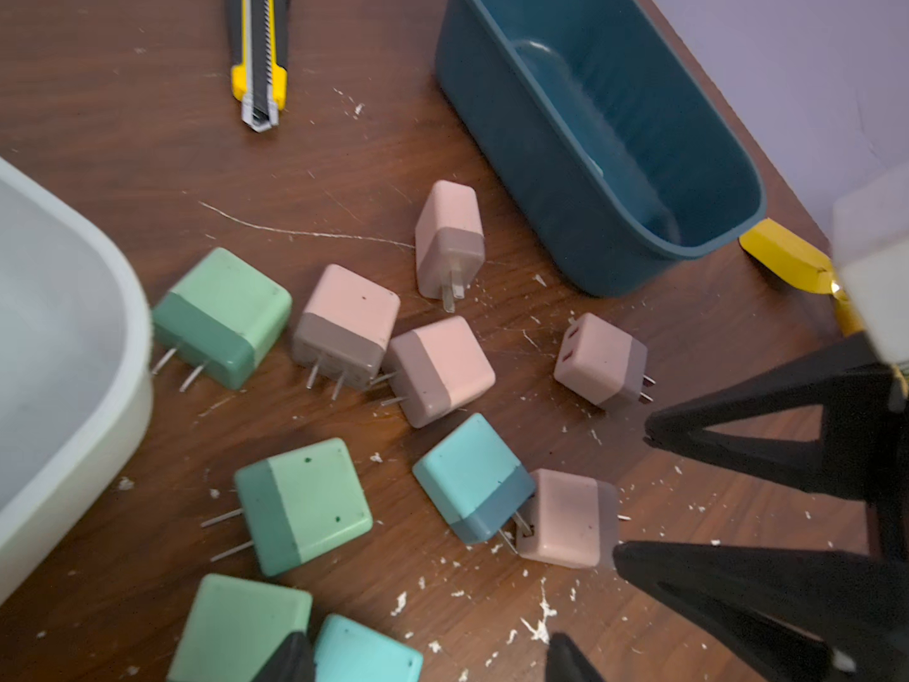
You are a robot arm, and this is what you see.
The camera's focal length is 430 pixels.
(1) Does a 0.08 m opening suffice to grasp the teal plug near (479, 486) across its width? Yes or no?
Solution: Yes.
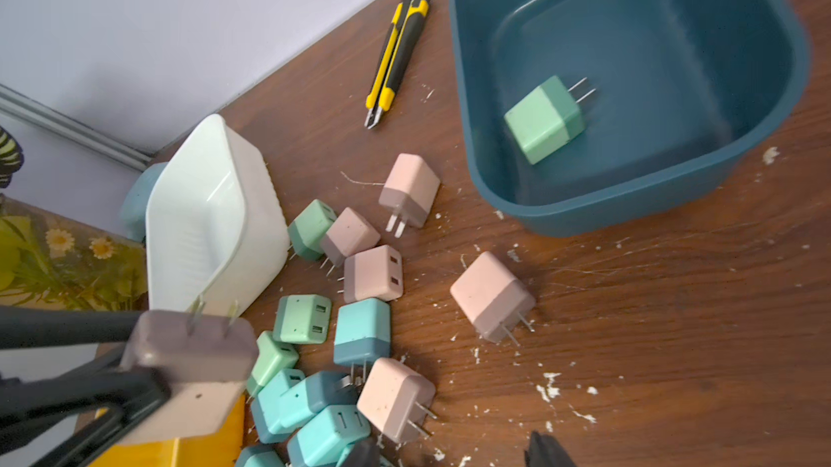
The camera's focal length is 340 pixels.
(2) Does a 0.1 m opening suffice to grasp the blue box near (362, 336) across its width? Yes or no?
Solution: Yes.
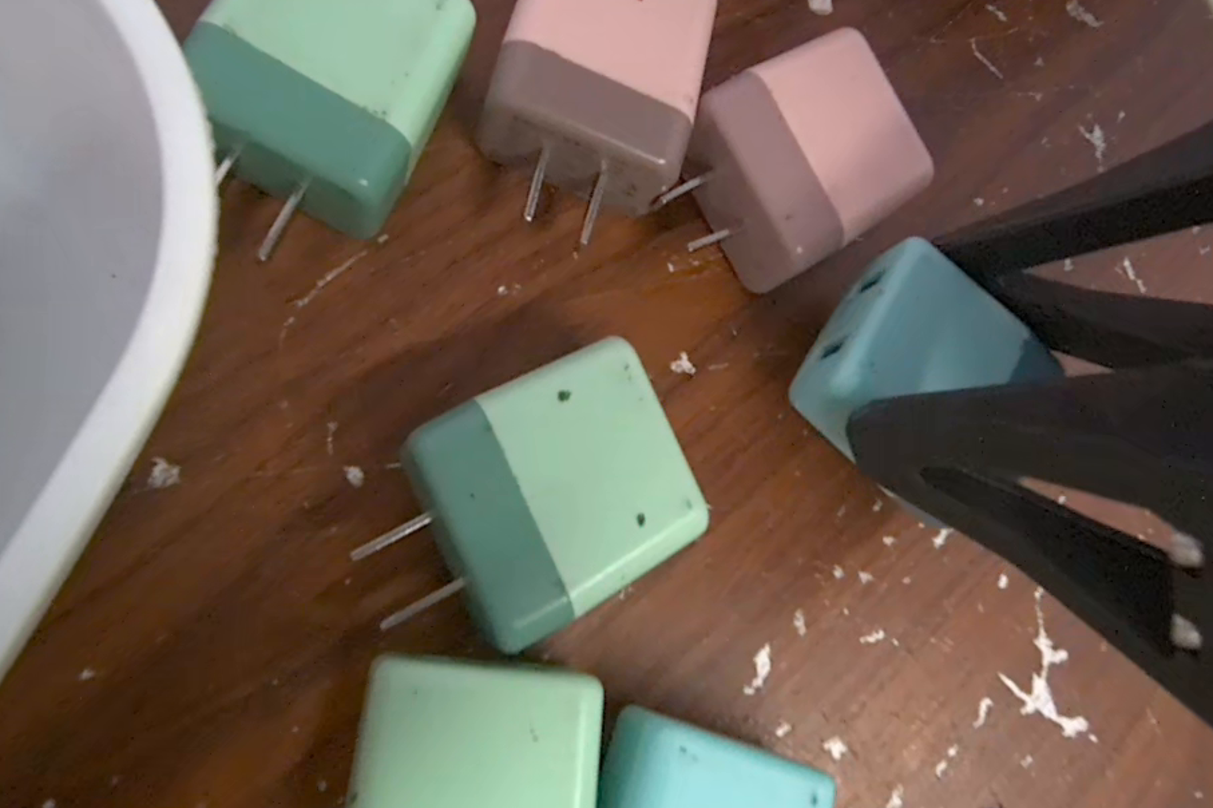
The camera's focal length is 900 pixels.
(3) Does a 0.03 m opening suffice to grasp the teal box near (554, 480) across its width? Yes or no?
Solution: No.
